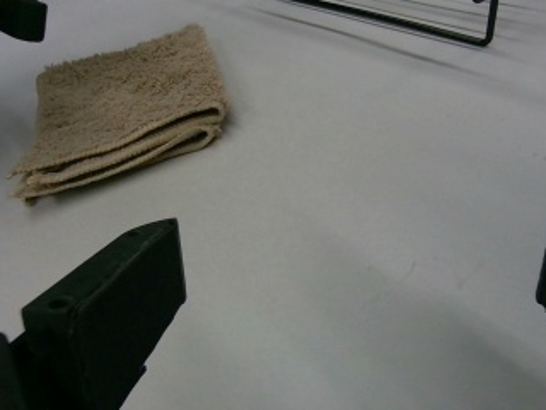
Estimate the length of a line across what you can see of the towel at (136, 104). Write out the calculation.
True span ≈ 12.5 cm
Opposite edges: (37, 134), (220, 80)
Span in the image = √((220 − 37)² + (134 − 80)²) = 191 px
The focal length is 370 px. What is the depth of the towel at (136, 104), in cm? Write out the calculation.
Distance = focal length × true span ÷ span in the image = 370 × 12.5 ÷ 191 = 24.2 cm
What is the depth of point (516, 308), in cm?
13.3
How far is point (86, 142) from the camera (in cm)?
22.1
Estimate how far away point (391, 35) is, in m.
0.258
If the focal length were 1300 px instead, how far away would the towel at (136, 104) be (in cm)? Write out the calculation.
Distance = focal length × true span ÷ span in the image = 1300 × 12.5 ÷ 191 = 85.1 cm
